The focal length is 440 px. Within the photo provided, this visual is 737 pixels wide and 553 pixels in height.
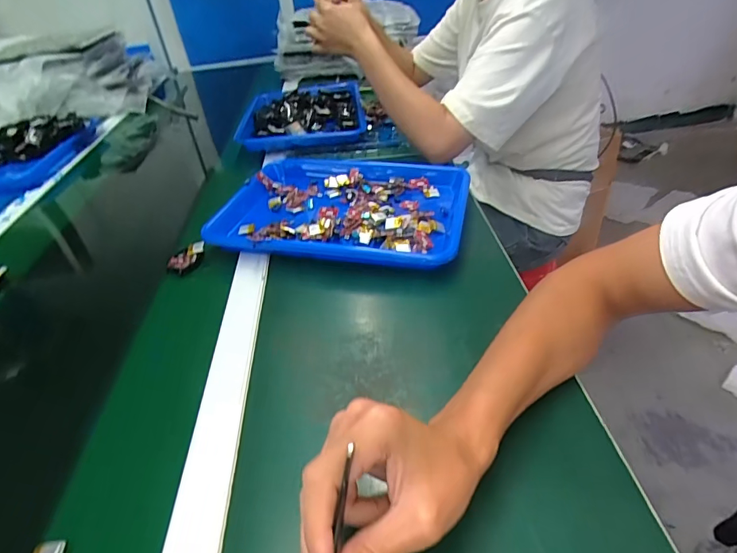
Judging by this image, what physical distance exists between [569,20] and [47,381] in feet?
7.914

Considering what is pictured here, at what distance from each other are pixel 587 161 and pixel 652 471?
71.9cm

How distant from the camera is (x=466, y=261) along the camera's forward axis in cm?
54.7

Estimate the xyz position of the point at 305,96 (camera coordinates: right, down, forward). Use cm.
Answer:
(-14.4, -41.0, 102.7)

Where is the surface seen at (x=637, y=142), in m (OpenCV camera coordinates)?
(1.357, -0.673, 2.263)

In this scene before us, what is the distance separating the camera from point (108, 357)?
90.40 inches

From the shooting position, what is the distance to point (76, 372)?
85.08 inches

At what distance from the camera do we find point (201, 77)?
5.911 feet

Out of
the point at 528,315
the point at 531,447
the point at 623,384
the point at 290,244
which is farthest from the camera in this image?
the point at 623,384

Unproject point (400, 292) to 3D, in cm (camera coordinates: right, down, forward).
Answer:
(3.7, 2.0, 51.8)

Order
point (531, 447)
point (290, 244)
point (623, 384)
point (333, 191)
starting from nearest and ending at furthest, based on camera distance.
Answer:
point (531, 447) < point (290, 244) < point (333, 191) < point (623, 384)

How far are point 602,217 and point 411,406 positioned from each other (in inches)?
64.49

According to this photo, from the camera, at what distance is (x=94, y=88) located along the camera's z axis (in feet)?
3.660

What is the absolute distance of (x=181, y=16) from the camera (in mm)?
1814

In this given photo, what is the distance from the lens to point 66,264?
7.006 ft

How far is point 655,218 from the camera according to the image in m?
1.826

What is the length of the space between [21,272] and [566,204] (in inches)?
91.09

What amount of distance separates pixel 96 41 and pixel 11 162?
0.421 metres

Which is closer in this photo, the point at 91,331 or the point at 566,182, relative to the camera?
the point at 566,182

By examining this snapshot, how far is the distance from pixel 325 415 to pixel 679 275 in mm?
295

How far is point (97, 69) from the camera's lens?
43.27 inches

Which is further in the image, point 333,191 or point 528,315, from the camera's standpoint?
point 333,191

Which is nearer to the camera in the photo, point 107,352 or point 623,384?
point 623,384
